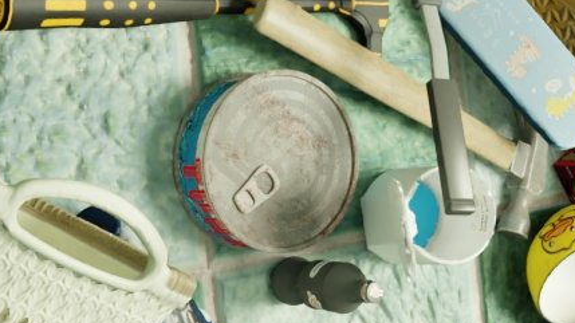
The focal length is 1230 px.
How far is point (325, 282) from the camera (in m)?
0.85
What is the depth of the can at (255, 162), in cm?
88.3
